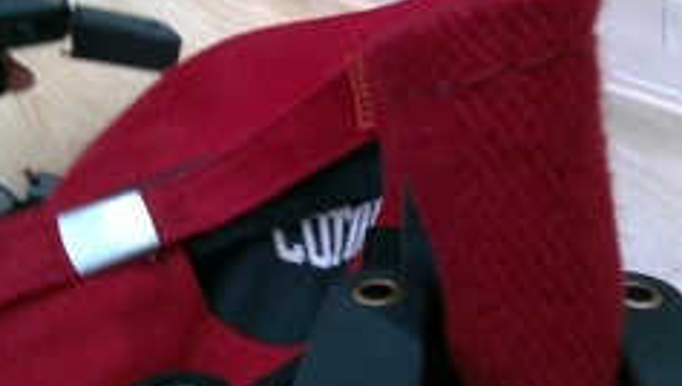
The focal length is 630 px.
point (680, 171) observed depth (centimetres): 23.3
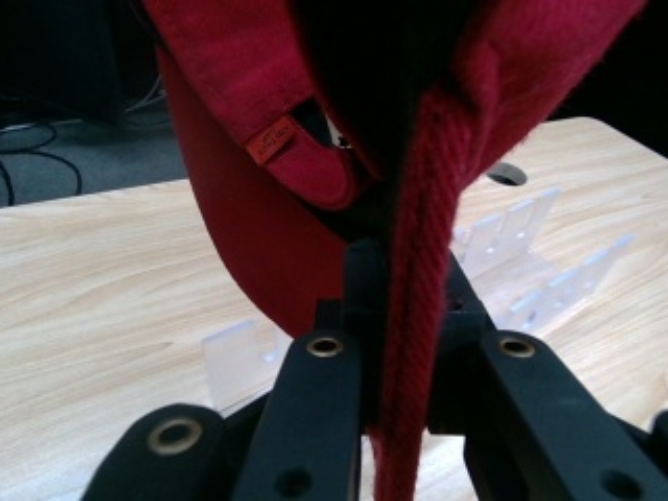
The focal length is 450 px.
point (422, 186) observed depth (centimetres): 6.2
